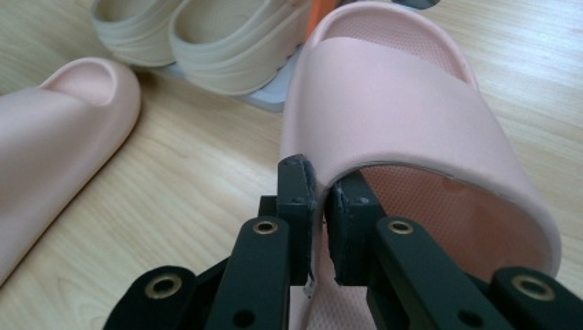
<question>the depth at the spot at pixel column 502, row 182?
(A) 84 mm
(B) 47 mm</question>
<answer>(A) 84 mm</answer>
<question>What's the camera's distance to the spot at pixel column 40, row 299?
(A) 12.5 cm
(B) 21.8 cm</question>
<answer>(B) 21.8 cm</answer>
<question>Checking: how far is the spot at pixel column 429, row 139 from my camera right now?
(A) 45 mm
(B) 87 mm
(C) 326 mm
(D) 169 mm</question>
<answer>(B) 87 mm</answer>
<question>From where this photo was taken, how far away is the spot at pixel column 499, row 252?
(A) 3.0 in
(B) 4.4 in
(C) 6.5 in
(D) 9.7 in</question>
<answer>(B) 4.4 in</answer>
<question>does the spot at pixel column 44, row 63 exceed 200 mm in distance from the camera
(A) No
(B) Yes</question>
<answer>(B) Yes</answer>
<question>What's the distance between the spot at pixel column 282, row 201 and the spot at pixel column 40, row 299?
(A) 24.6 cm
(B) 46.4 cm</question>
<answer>(A) 24.6 cm</answer>
